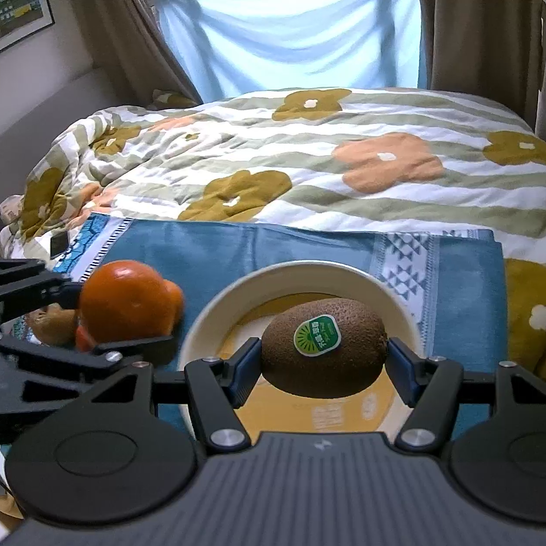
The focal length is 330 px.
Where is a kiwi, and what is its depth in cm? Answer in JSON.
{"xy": [324, 352], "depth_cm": 12.2}
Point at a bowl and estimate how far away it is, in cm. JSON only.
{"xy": [213, 304], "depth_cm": 28.7}
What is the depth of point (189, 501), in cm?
3.8
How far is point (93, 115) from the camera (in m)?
1.033
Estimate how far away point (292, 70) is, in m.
1.368
